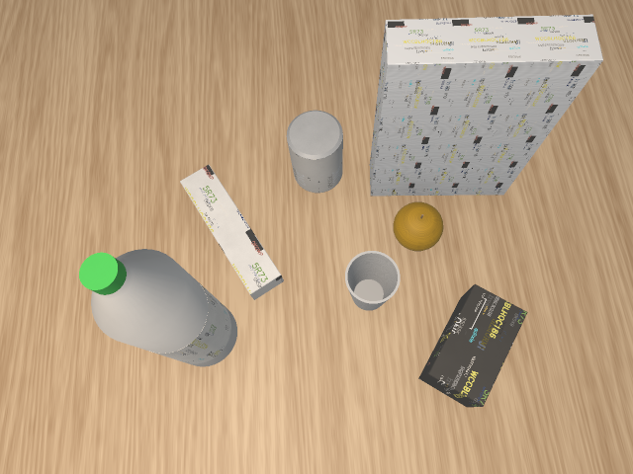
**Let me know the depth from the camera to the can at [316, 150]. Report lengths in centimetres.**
62.8

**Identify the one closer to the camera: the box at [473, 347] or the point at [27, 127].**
box at [473, 347]

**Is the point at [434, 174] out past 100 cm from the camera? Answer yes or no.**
No

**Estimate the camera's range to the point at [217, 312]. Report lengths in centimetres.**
55.7

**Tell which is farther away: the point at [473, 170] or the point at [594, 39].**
point at [473, 170]

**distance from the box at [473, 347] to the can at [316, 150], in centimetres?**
30.6

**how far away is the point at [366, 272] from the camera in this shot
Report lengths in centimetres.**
65.1

